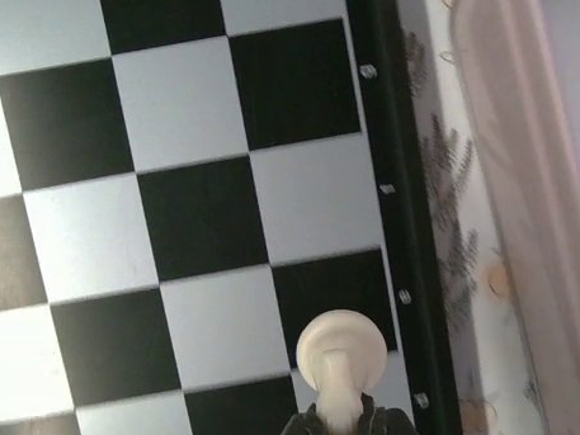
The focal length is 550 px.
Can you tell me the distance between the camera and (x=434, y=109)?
165 mm

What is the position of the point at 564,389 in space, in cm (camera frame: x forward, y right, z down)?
(16.0, 8.6, 5.4)

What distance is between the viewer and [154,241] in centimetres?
15.5

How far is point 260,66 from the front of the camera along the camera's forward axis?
0.151 m

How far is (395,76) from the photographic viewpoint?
0.150 metres

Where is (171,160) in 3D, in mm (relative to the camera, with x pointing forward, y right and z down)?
(154, -32, -15)

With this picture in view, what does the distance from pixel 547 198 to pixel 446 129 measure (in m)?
0.050

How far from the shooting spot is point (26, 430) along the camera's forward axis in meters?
0.161

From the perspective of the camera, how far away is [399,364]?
0.154m

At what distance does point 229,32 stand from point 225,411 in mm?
106

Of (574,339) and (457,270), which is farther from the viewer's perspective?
(457,270)

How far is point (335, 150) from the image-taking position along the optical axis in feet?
0.497

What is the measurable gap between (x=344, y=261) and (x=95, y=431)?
0.287 feet

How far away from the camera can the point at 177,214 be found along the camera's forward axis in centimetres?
15.5

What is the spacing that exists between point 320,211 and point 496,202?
0.186ft

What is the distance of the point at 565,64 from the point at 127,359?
15.7 cm

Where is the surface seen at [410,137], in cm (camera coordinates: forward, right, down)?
(15.0, 3.4, -2.2)

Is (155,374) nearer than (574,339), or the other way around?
(574,339)

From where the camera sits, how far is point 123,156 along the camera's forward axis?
0.507ft

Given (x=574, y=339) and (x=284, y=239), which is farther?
(x=284, y=239)

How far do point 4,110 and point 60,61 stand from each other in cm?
2.0
